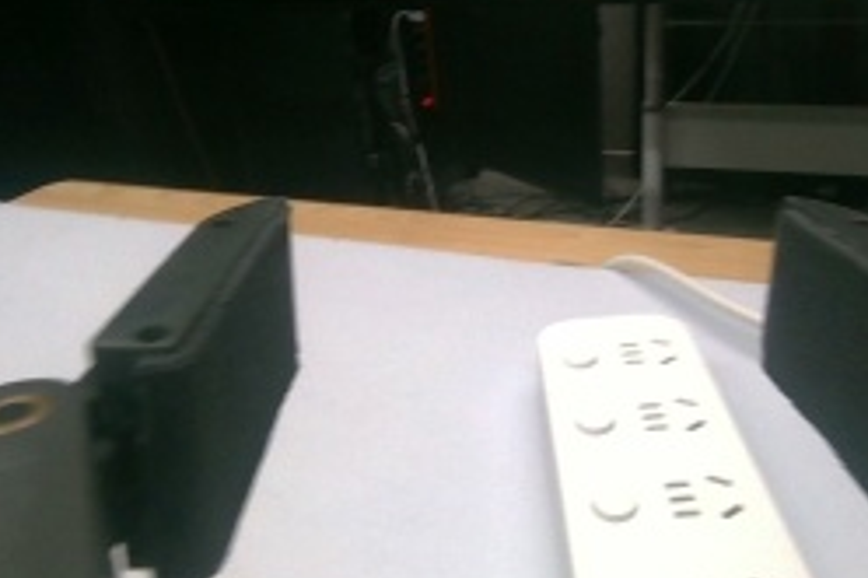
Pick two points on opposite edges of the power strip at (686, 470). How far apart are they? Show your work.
Actual size ≈ 6.8 cm
Opposite edges: (561, 491), (755, 460)
Apparent size = √((755 - 561)² + (491 - 460)²) = 196 px
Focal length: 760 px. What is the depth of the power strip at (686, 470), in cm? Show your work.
Distance from the camera = focal length × actual size / apparent size = 760 × 6.8 / 196 = 26.4 cm
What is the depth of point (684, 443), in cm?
27.4
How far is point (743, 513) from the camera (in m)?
0.242
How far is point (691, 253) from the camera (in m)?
0.516
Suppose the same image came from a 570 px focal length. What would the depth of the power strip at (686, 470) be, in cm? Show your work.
Distance from the camera = focal length × actual size / apparent size = 570 × 6.8 / 196 = 19.8 cm
